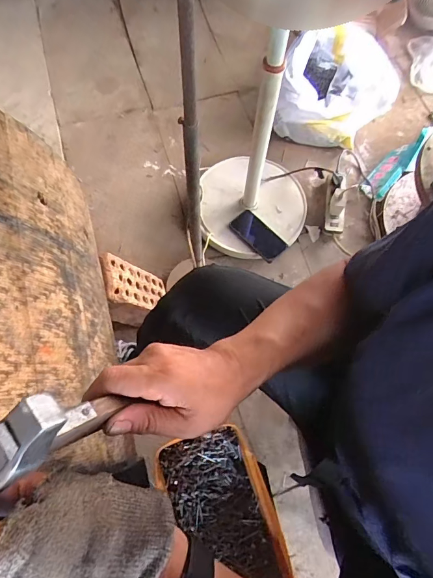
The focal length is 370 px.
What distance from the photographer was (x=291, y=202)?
1.047 metres

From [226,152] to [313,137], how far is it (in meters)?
0.285

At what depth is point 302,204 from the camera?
1.040 meters

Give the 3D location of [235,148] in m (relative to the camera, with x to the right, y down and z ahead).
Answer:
(0.062, -0.470, 1.233)

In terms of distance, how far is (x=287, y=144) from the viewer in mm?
1144

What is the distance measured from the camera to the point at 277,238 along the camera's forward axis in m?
1.000

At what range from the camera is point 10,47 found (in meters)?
1.241

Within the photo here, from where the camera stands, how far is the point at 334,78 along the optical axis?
1.160m

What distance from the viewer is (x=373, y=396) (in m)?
0.304

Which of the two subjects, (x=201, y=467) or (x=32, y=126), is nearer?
(x=201, y=467)

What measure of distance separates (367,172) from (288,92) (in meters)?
0.338

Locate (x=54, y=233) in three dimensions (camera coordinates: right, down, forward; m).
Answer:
(-0.198, -0.068, 0.453)

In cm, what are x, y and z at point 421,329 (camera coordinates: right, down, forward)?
(14.7, 2.9, 26.4)

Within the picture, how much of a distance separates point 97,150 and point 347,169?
763mm

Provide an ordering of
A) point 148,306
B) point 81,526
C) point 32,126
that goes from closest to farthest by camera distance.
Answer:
point 81,526
point 148,306
point 32,126

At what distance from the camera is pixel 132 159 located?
1.141 m

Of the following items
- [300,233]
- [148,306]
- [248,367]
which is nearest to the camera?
[248,367]

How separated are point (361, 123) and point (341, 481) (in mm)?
1048

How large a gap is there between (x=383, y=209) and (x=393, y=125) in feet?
1.061

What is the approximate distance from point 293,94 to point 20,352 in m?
1.088

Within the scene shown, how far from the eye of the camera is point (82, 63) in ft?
4.062

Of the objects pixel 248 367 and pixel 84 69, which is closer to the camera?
pixel 248 367
